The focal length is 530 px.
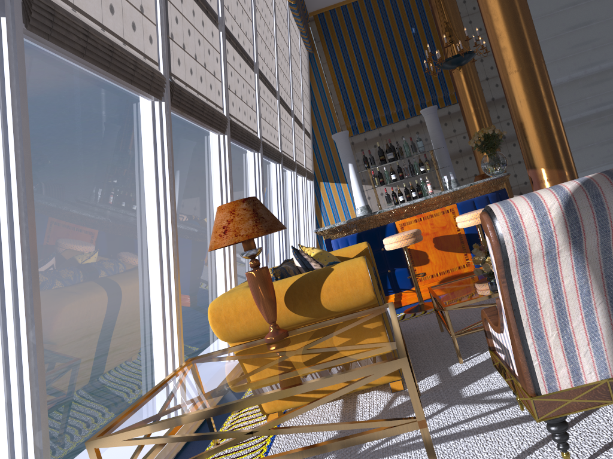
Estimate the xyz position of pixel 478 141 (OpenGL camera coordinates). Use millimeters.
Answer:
(1788, 1050, -5933)

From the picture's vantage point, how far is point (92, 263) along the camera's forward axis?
1994 cm

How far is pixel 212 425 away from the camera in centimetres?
310

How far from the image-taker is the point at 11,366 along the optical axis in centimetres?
199

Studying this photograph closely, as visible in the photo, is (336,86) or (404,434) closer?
(404,434)

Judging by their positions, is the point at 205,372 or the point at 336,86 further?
the point at 336,86

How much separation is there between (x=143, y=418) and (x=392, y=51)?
31.6 ft

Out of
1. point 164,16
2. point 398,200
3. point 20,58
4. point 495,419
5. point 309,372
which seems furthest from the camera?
point 398,200

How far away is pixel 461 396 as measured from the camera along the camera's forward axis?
2.80m

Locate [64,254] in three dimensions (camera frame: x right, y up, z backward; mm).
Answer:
(-9283, -704, -19484)

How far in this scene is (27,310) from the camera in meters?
2.00

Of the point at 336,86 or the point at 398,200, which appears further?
the point at 336,86

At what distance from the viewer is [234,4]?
18.1 feet

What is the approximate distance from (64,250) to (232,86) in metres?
16.7

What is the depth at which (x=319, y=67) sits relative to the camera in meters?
12.3

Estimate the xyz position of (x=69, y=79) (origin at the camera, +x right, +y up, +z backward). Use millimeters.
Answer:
(-10298, 6454, -22025)

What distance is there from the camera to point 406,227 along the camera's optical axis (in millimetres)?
5714

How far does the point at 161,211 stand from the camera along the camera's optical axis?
3.47 m

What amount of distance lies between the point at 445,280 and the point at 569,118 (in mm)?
7890

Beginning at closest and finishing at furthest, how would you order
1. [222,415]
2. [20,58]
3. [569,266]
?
[569,266]
[20,58]
[222,415]

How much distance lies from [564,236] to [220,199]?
3715 mm

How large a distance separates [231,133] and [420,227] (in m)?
2.22

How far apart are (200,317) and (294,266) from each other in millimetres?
19398
